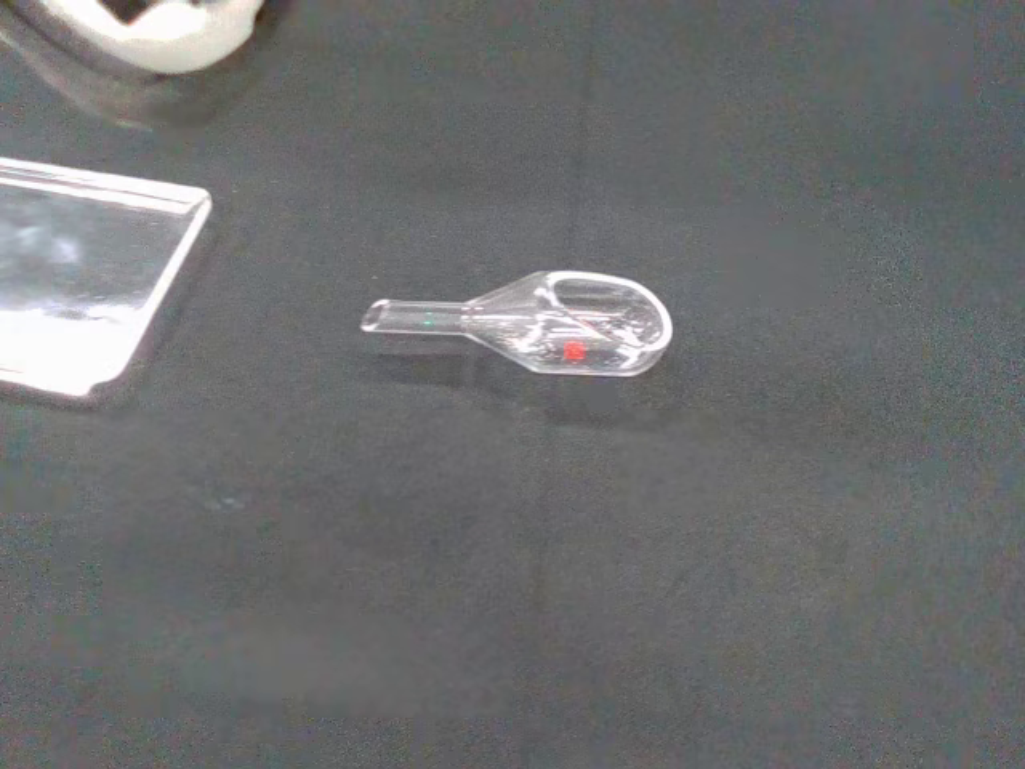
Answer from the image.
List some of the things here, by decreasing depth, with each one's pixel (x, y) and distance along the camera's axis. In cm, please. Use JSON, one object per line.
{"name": "clear plastic tray", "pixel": [88, 261], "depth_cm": 36.2}
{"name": "clear glass weighing funnel", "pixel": [564, 322], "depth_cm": 34.4}

